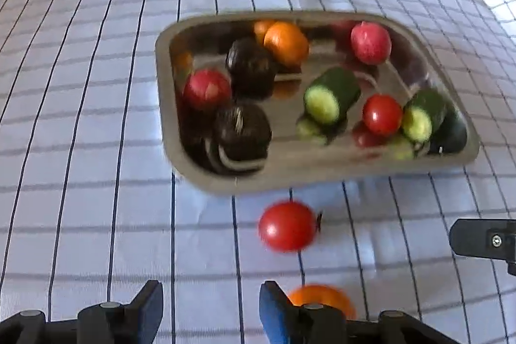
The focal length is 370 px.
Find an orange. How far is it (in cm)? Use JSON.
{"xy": [307, 292], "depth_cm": 19.7}
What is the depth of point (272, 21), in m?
0.30
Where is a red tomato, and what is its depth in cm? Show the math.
Position in the image: (288, 223)
Opposite edges: (258, 226), (318, 226)
Span in the image = 318 - 258 = 60 px
Physical span ≈ 3.7 cm
Distance from the camera = focal length · physical span / span in the image = 370 · 3.7 / 60 = 22.8 cm
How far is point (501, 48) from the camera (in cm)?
36.2
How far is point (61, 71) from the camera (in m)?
0.32
